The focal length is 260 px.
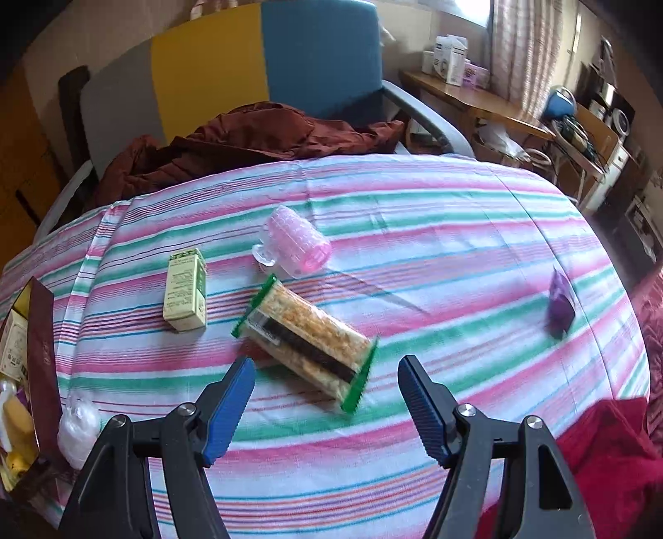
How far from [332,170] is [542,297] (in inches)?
12.40

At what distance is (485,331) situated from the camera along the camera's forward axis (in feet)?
0.66

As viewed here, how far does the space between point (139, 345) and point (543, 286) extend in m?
0.45

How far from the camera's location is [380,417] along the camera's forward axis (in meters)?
0.17

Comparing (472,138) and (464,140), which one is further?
(472,138)

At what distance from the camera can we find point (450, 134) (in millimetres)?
437

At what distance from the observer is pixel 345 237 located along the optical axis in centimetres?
25.8

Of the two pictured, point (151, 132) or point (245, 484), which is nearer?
point (245, 484)

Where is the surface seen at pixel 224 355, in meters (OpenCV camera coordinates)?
(-0.083, 0.053, 0.194)

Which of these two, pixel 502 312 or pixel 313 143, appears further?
pixel 313 143

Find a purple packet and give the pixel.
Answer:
(560, 306)

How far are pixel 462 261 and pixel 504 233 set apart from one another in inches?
3.96

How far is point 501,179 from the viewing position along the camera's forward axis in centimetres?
33.3

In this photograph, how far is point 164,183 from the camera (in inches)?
14.65

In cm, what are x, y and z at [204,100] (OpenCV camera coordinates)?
(-38.4, -60.0, 57.0)

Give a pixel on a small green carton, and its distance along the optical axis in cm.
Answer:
[185,289], 19.2 cm

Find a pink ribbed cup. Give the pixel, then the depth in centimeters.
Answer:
(296, 245), 21.6 centimeters

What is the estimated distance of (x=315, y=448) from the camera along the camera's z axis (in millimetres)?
156

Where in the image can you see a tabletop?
(414,257)

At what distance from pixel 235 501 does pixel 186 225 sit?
11.58 inches

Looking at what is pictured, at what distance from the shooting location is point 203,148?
1.221 feet
